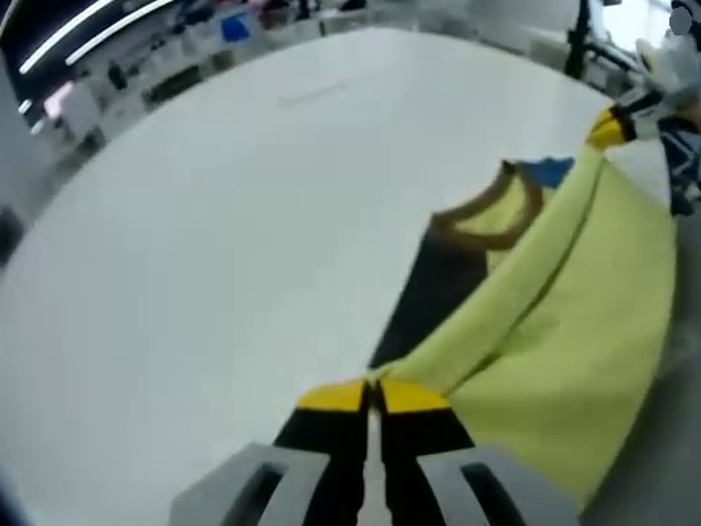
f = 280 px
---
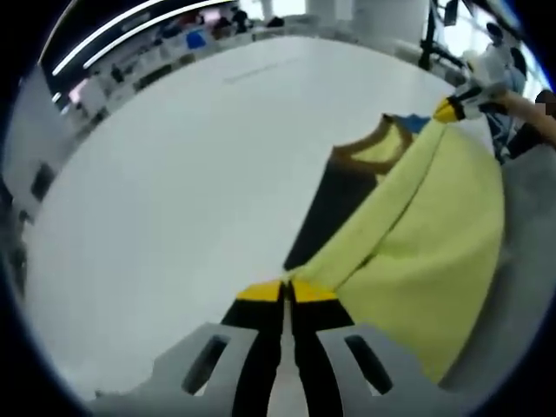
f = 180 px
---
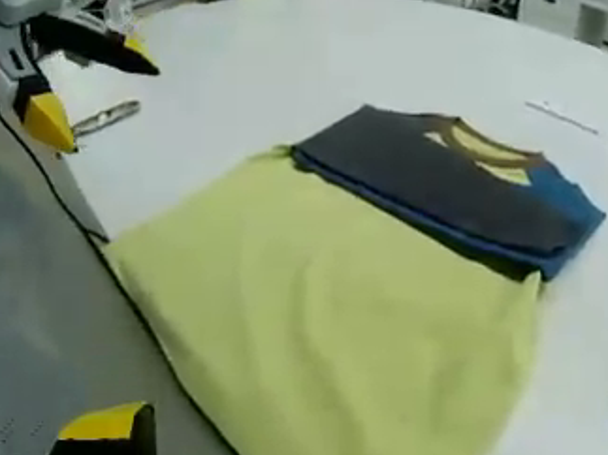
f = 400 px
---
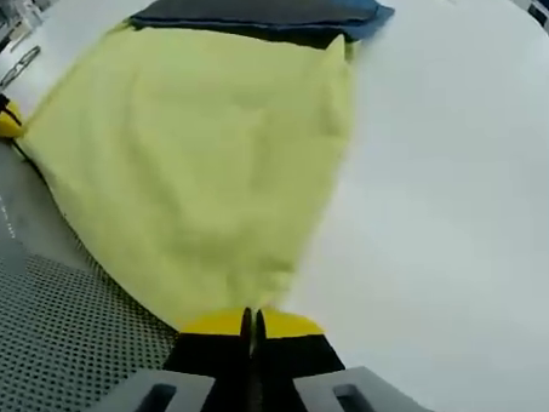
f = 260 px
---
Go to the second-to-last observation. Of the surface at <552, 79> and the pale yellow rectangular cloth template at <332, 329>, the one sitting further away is the surface at <552, 79>.
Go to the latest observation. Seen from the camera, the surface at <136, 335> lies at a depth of 113 millimeters.
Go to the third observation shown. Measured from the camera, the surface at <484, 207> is 348 millimeters away.
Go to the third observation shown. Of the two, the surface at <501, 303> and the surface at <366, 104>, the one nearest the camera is the surface at <501, 303>.
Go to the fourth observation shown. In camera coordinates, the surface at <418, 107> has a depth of 164 millimeters.
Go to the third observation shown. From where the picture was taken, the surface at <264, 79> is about 663 millimeters away.
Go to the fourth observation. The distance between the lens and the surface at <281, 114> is 160 millimeters.
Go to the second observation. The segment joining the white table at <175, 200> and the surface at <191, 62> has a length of 2493 millimeters.
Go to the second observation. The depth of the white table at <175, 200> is 177 millimeters.
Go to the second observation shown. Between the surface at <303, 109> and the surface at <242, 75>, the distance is 259 millimeters.
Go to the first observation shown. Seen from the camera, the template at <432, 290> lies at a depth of 185 millimeters.
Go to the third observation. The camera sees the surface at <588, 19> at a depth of 1741 millimeters.
